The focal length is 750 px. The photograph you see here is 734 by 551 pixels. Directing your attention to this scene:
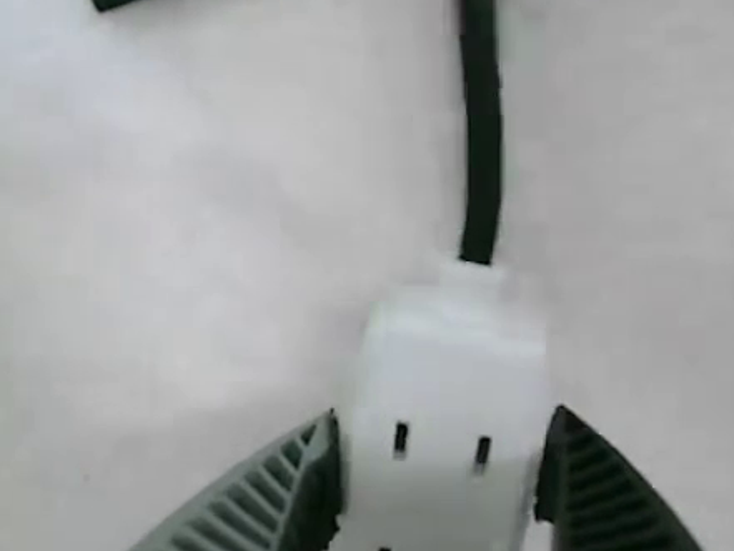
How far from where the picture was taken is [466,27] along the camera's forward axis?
0.365 feet

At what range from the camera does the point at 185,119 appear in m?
0.120

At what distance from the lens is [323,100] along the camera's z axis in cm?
11.7

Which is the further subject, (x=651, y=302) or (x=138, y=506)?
(x=138, y=506)

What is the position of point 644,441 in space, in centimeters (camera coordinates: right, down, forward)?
(4.8, 2.9, 12.9)

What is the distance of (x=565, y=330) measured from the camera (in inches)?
4.89

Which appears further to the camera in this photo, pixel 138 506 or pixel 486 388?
pixel 138 506

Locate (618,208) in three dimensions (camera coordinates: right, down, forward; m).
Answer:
(0.039, -0.010, 0.117)

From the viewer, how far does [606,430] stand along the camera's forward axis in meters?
0.129

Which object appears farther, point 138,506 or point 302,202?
point 138,506

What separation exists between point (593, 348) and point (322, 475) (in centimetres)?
5.0

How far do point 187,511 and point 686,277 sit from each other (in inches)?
3.29

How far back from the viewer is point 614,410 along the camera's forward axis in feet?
0.419

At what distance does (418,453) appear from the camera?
10.7cm

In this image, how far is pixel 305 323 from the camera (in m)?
0.129

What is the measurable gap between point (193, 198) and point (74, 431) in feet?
0.168

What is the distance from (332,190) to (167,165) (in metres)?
0.027
